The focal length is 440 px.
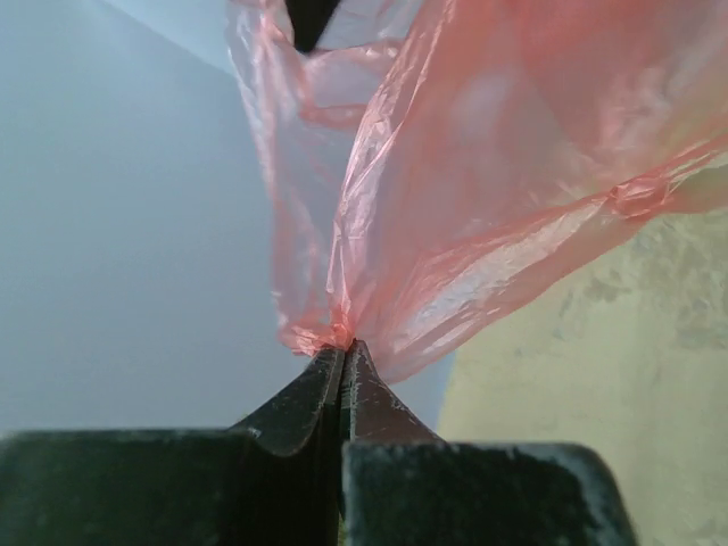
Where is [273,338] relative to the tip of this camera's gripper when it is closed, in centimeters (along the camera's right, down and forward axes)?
(-14.9, 7.5, 56.4)

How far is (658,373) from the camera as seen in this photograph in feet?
1.285

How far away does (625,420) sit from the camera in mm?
400

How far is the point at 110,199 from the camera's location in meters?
0.688

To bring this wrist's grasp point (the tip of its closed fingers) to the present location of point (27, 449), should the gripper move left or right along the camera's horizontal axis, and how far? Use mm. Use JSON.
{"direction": "left", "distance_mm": 17}

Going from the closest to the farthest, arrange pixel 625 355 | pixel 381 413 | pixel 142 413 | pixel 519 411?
pixel 381 413
pixel 625 355
pixel 519 411
pixel 142 413

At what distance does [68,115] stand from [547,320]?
2.618ft

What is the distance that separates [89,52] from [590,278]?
2.895 feet

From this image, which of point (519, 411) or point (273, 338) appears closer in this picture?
point (519, 411)

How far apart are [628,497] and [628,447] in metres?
0.042

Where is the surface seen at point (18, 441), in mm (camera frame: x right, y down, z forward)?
(-26, 12, 32)

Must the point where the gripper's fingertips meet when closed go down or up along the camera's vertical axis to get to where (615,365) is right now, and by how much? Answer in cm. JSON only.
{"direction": "down", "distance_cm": 6.5}

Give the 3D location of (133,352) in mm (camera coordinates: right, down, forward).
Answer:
(-341, 108, 631)

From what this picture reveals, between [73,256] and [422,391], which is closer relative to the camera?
[73,256]

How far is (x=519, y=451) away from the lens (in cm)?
3.4

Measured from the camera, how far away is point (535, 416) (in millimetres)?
514

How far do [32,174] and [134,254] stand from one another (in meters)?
0.190

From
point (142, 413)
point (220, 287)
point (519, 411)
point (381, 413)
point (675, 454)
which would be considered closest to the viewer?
point (381, 413)

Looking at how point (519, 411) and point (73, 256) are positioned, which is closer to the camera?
point (519, 411)

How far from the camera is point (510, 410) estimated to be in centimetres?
56.4

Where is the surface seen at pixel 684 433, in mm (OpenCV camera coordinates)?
(247, 124, 345)

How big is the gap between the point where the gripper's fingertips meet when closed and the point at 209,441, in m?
0.115

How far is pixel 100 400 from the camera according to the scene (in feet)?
1.956

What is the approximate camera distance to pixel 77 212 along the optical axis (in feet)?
2.180

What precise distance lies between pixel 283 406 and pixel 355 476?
0.180ft

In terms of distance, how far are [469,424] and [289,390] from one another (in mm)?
589

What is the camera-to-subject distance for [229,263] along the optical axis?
0.724 metres
